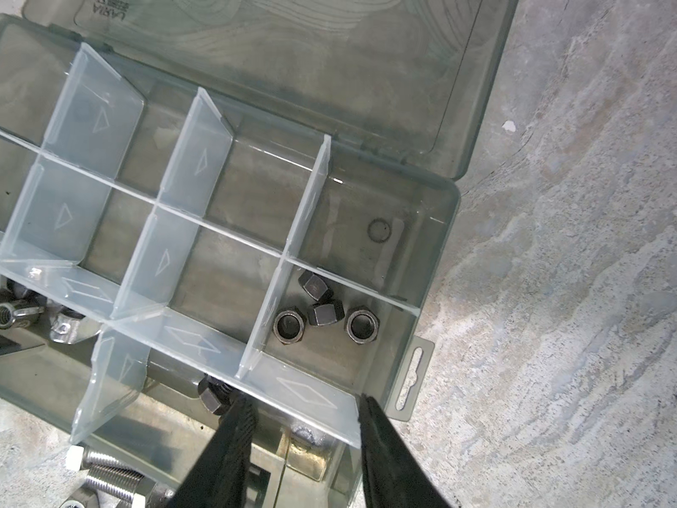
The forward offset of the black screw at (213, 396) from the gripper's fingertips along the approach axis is six centimetres.
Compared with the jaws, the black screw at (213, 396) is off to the left.
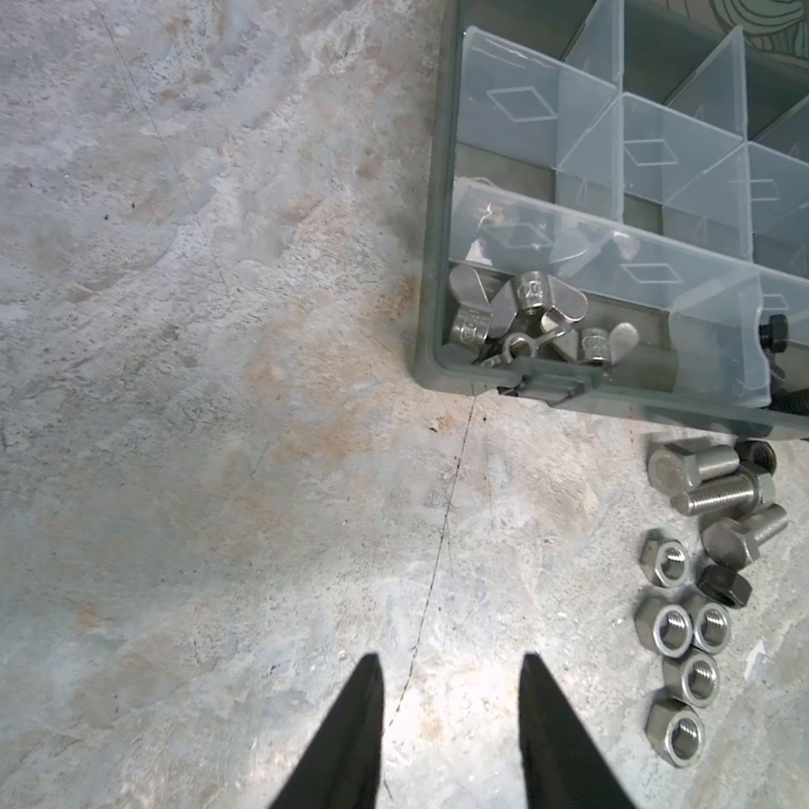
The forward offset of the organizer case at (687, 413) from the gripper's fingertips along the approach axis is twelve centimetres.
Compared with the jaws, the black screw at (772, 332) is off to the right.
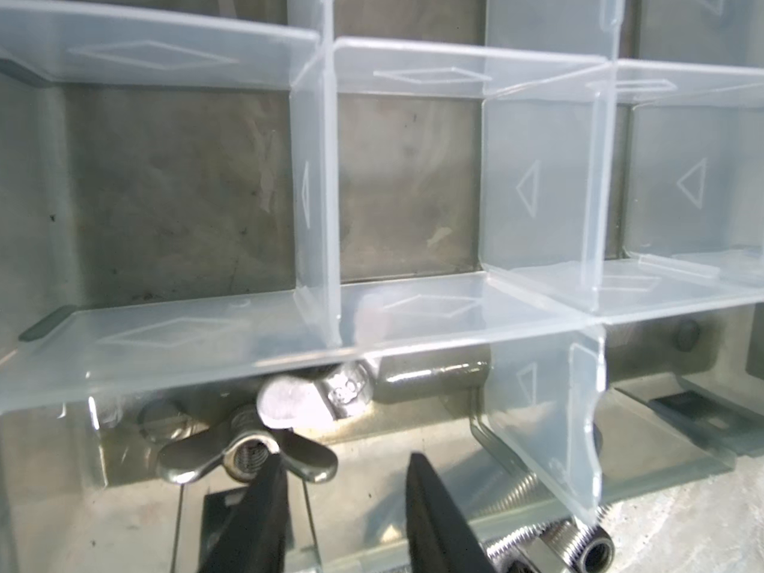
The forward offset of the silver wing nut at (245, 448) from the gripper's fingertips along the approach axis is three centimetres.
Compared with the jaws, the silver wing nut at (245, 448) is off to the left.
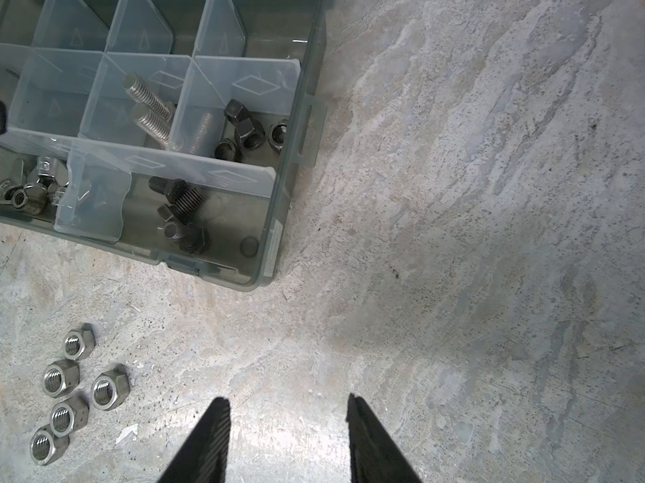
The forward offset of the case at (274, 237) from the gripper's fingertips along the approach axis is ten centimetres.
